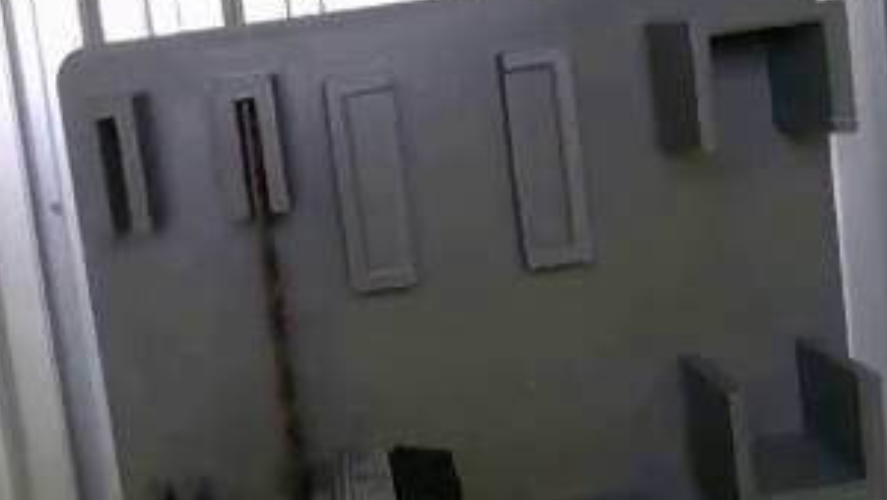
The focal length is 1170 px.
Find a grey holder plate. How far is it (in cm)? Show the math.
Pixel: (551, 196)
Opposite edges: (105, 363), (837, 282)
Apparent size = √((837 − 105)² + (363 − 282)²) = 736 px
Real size ≈ 20.5 cm
Depth = focal length × real size / apparent size = 1170 × 20.5 / 736 = 32.6 cm
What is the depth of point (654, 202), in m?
0.320
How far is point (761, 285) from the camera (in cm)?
32.3
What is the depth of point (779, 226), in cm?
32.1
